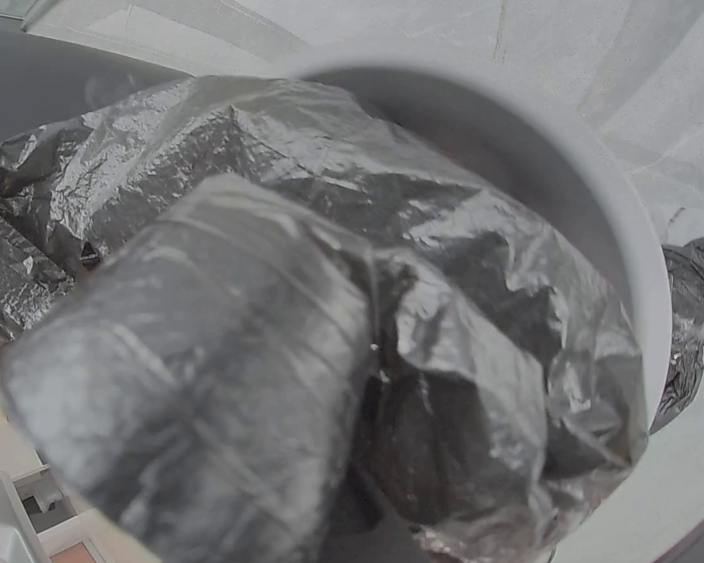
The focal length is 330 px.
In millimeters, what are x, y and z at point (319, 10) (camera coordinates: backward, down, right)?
(-303, -315, -27)

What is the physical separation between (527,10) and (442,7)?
0.082m

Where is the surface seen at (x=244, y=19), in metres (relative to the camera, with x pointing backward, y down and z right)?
(-0.347, -0.365, -0.138)

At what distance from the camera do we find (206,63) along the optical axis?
396 mm

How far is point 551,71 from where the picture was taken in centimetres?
23.2

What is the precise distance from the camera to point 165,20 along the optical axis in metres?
0.418

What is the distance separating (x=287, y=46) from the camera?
1.095ft

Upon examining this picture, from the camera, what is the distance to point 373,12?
0.279m

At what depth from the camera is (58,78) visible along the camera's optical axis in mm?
168

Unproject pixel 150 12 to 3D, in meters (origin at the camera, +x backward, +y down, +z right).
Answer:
(-0.434, -0.541, -0.389)

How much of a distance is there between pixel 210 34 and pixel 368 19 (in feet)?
0.900

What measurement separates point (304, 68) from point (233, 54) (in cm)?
39.0

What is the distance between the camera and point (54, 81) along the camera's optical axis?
16.5 cm

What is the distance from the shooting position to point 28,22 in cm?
86.0

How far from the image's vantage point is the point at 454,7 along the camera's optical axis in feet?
0.808

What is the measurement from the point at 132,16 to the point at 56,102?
1.875 feet
